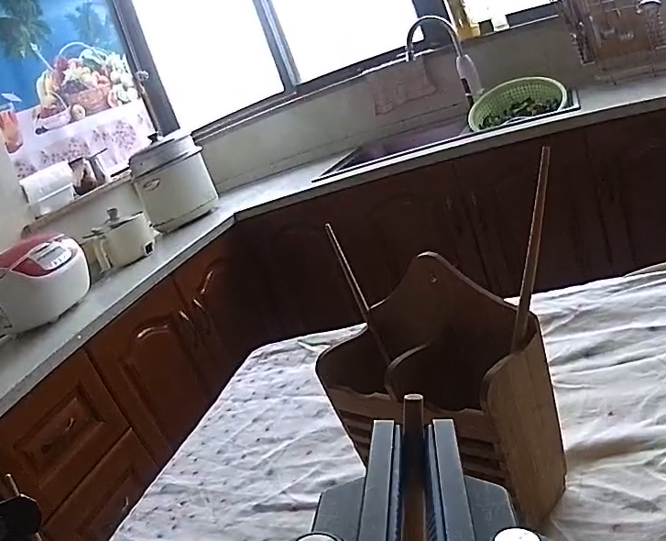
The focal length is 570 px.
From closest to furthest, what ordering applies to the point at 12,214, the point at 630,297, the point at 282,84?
the point at 630,297, the point at 12,214, the point at 282,84

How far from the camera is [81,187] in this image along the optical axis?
1943 mm

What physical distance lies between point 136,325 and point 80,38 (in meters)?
1.543

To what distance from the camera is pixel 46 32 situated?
78.41 inches

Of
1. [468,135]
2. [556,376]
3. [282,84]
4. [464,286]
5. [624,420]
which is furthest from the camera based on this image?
[282,84]

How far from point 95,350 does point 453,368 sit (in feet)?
3.544

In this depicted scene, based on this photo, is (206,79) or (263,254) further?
(206,79)

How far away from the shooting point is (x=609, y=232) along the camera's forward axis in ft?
4.460

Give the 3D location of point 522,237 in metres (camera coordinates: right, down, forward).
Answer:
(0.510, -0.090, 1.467)

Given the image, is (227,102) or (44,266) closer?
(44,266)

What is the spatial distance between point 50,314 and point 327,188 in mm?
844

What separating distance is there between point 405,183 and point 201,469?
1101 mm

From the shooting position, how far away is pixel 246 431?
61.9cm

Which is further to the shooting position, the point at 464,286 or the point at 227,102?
the point at 227,102

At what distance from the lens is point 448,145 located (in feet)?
4.725

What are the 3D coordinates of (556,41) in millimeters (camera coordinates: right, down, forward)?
(722, -772, 1666)

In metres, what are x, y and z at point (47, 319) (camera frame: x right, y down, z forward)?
(-0.753, 0.120, 1.342)

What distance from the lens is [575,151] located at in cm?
130.6

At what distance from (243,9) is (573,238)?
1.708 meters

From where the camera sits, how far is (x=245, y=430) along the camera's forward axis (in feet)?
2.037

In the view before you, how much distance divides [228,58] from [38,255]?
1.417m

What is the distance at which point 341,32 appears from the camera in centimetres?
217.0

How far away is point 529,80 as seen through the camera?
1.618 meters
